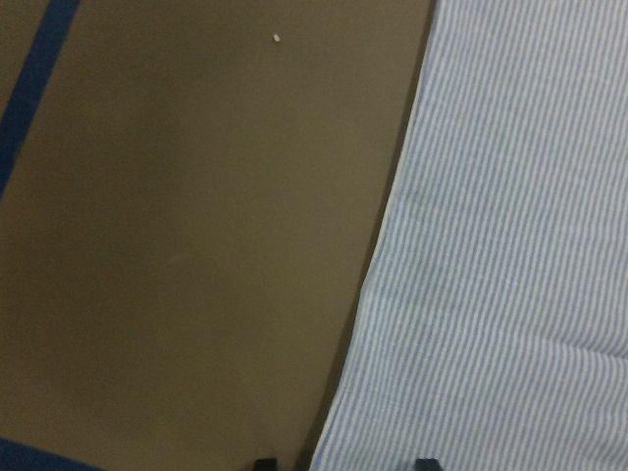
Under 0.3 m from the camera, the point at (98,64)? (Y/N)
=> Y
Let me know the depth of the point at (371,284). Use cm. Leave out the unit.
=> 15.3
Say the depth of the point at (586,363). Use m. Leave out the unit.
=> 0.155
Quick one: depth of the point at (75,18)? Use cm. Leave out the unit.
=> 15.8
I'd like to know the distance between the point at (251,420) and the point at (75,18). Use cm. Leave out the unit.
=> 15.0
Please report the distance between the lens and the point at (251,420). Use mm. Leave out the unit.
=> 150
